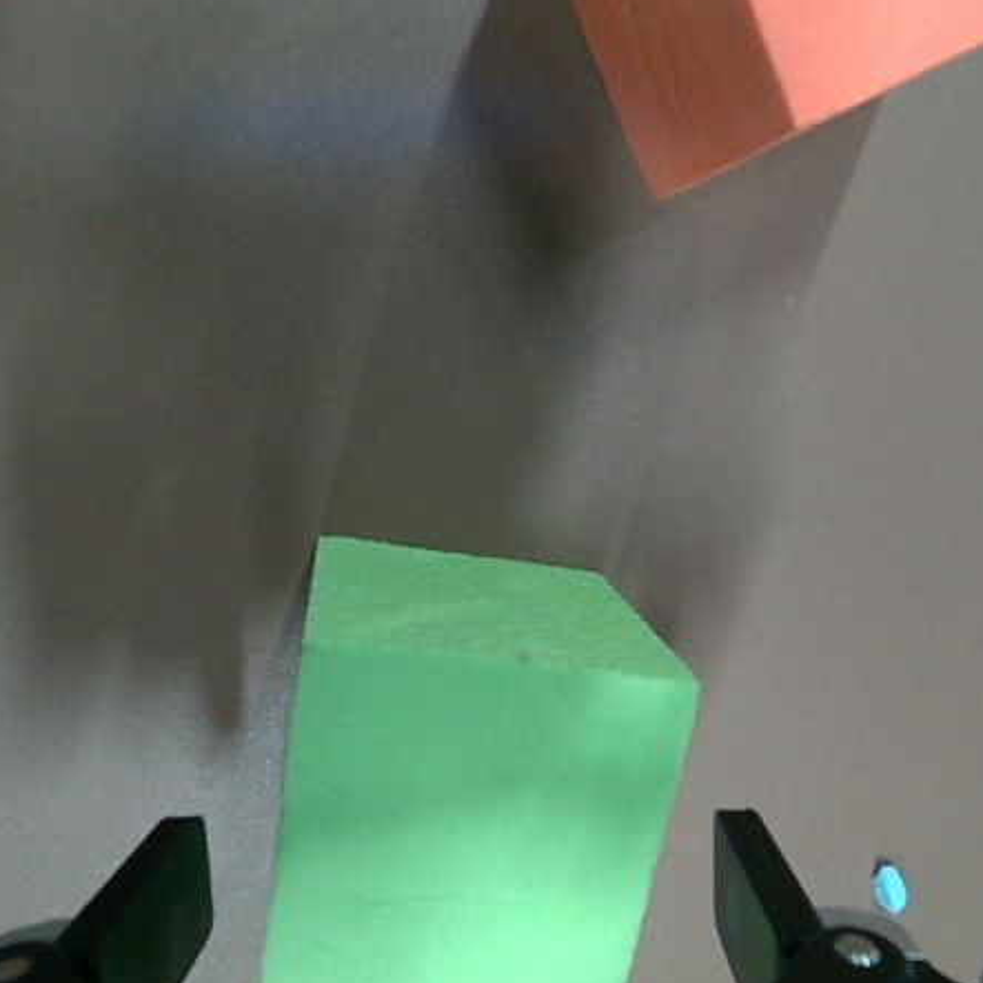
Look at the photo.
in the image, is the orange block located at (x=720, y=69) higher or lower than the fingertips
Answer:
higher
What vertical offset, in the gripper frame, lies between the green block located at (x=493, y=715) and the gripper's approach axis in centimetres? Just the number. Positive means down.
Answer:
-3.5
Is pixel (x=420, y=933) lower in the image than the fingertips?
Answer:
yes
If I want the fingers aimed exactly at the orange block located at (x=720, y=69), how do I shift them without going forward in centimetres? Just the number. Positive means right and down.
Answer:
4.2, -13.2
